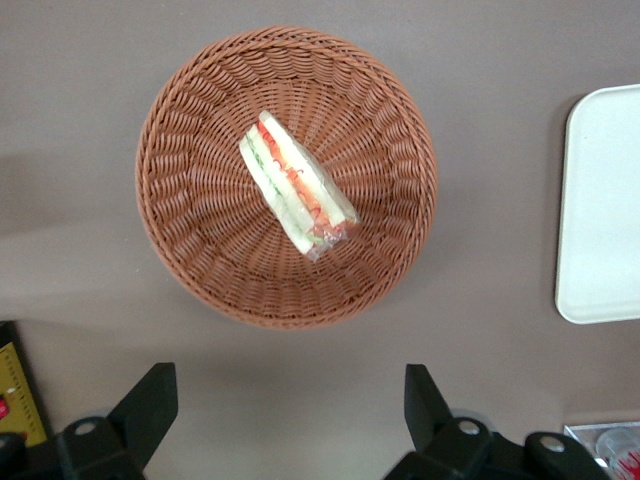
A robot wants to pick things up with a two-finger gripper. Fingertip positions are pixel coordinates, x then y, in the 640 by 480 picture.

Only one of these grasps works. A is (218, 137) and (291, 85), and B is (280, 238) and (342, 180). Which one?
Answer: B

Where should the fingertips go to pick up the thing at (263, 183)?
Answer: [[267, 221], [332, 168]]

